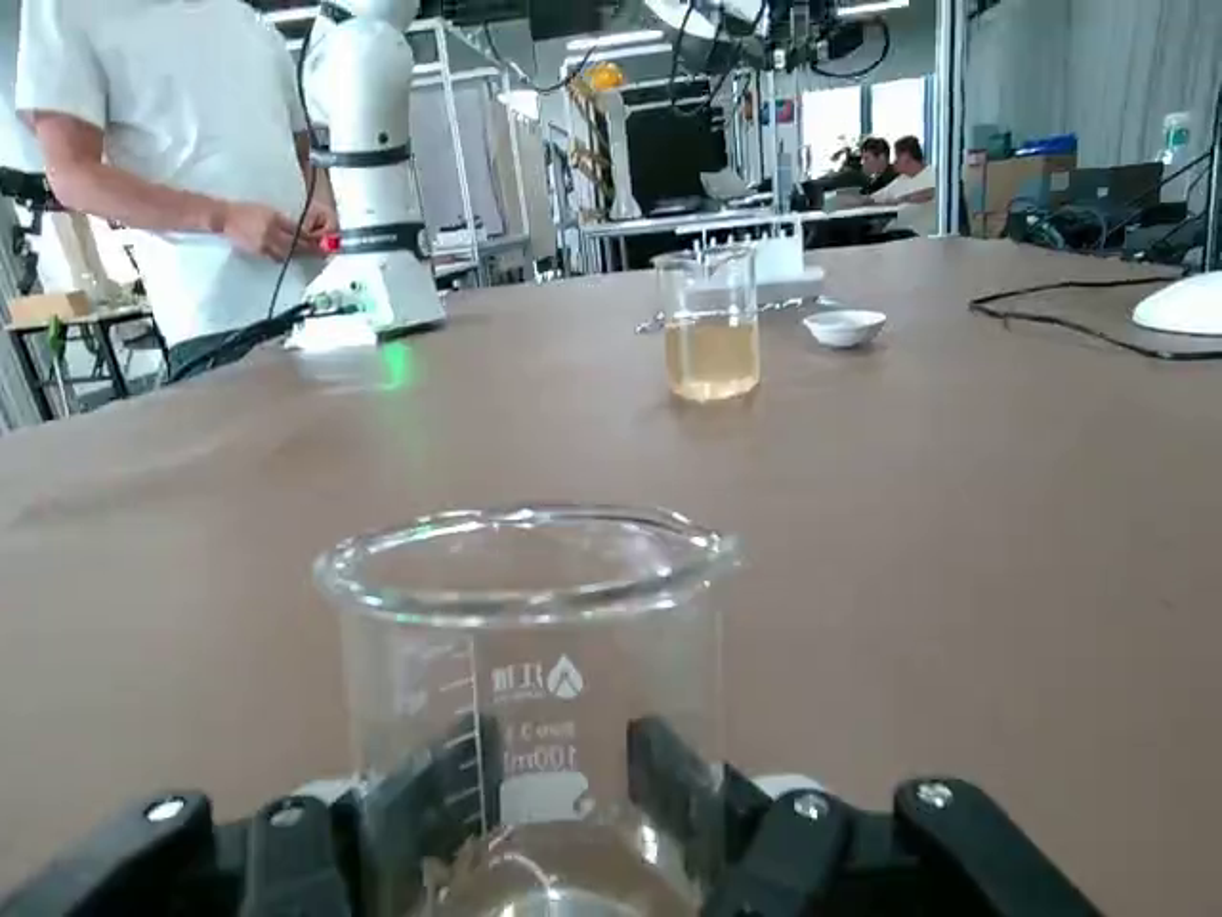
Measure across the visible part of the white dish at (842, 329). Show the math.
Actual size ≈ 6.0 cm
Edge pixels: (808, 329), (881, 329)
Apparent size = 881 - 808 = 73 px
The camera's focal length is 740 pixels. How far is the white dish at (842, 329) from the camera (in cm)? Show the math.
Distance = focal length × actual size / apparent size = 740 × 6.0 / 73 = 60.8 cm
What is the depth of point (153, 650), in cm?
27.7
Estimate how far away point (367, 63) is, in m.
0.908
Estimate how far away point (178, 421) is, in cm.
67.3
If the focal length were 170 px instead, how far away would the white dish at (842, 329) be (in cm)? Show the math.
Distance = focal length × actual size / apparent size = 170 × 6.0 / 73 = 14.0 cm
